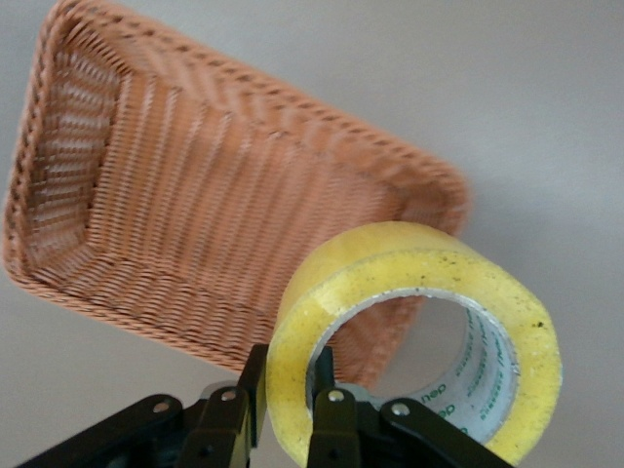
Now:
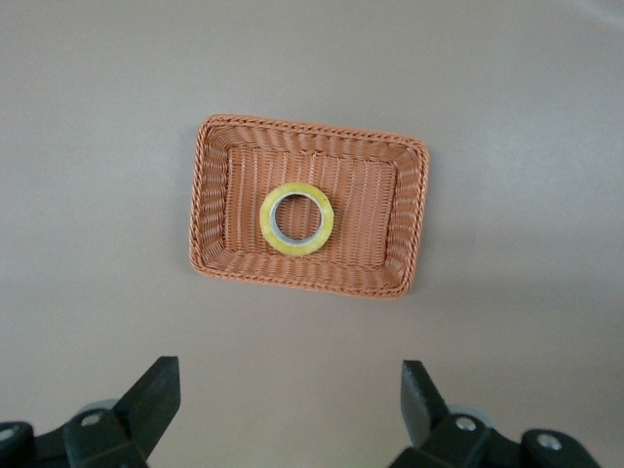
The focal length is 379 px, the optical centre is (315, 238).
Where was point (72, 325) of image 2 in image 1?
out of view
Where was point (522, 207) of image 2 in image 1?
[561, 312]
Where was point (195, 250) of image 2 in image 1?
[12, 244]
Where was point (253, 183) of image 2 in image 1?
[158, 147]
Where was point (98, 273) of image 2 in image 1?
out of view
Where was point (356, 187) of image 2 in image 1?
[329, 210]
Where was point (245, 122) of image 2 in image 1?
[150, 34]
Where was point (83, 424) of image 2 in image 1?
on the gripper
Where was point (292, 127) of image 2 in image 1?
[244, 77]
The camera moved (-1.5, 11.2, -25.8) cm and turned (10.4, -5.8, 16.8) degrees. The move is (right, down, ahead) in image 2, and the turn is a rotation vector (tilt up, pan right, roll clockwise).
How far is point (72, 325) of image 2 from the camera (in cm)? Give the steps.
Match in image 1: out of view, so can't triangulate
Depth ≈ 66.3 cm
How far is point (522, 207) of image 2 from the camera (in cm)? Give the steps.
Match in image 1: (561, 312)
Lens distortion: small
With the camera's turn undone = (561, 312) rotated by (-10.4, 5.8, -16.8) degrees = (653, 304)
Shift in x = 653 − 522 = 131 px
Pixels from centre = 653 − 315 = 338 px
Depth = (focal length × move right − pixels from centre × move ahead) / shift = (379 × (-1.5) − 338 × (-25.8)) / 131 = (-568.5 − (-8720.4)) / 131 = 8151.9 / 131 = 62.2 cm
